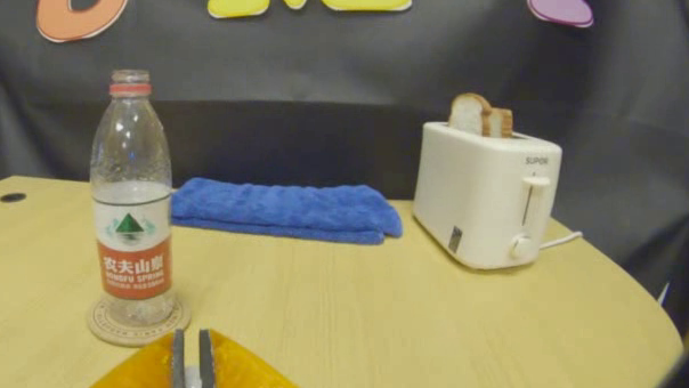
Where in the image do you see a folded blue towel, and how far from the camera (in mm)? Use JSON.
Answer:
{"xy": [284, 207], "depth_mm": 568}

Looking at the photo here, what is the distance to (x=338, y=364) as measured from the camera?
0.261 m

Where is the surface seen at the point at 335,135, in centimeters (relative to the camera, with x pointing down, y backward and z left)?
(-11.2, -62.2, 1.2)

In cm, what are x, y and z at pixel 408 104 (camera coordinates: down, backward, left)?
(-16.2, -59.6, -11.6)

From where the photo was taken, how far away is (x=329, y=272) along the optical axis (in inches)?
16.23

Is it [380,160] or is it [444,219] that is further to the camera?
[380,160]

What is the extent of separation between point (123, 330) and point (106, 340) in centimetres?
1.9

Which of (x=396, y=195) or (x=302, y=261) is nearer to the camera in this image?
(x=302, y=261)

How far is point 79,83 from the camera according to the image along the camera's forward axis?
566 millimetres

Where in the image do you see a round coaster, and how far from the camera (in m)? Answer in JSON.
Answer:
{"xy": [100, 329], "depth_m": 0.233}

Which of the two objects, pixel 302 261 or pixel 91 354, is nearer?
pixel 91 354

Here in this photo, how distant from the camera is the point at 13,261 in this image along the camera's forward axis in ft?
0.943

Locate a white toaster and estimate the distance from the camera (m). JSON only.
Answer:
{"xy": [486, 193], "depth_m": 0.406}

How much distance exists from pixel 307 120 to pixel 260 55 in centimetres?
15.2

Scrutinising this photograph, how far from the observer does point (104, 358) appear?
8.14 inches

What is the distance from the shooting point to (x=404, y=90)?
1.930ft

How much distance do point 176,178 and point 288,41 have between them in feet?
1.207

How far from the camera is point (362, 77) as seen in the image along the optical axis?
586mm

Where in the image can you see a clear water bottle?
(131, 209)

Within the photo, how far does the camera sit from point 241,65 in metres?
0.584

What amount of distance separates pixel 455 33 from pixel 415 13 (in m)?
0.076
